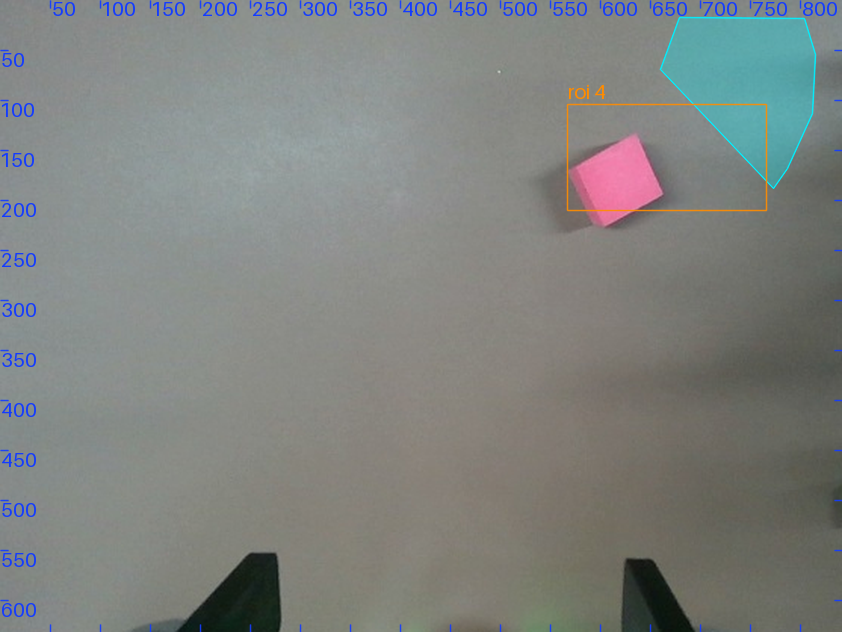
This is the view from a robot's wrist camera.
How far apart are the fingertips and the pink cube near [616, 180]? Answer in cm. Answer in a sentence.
The distance from the fingertips to the pink cube near [616, 180] is 44 centimetres.

